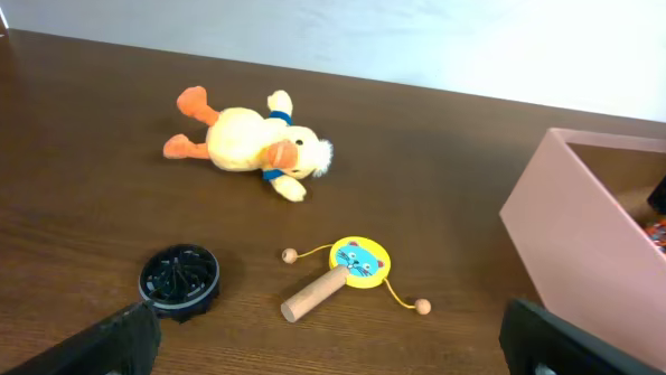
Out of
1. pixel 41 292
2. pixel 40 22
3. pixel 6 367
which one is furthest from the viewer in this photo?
pixel 40 22

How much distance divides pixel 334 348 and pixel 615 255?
0.610ft

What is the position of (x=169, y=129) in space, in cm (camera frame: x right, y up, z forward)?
(-18.7, 6.7, 41.6)

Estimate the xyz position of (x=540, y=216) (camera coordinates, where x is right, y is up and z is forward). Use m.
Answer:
(0.173, -0.024, 0.302)

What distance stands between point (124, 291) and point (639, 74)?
2.450ft

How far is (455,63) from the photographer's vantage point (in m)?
0.58

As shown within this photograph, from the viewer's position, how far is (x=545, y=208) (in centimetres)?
29.6

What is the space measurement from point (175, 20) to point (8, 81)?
9.21 inches

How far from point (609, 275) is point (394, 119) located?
0.33 meters

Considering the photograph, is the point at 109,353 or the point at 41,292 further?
the point at 41,292

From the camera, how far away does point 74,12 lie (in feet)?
1.86

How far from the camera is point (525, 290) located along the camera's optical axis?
0.30m

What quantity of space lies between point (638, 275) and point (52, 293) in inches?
14.48

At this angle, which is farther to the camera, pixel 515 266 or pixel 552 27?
pixel 552 27

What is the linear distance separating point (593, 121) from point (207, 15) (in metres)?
0.64

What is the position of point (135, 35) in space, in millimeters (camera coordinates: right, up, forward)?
(-317, 245, 582)

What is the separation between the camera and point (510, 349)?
9.1cm

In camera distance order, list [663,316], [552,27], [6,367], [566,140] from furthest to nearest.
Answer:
[552,27] > [566,140] > [6,367] > [663,316]

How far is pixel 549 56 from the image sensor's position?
0.56 m

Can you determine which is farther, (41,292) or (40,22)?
(40,22)

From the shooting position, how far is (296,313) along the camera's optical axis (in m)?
0.24

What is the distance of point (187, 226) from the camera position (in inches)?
12.07

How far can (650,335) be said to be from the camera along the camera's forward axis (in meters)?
0.19
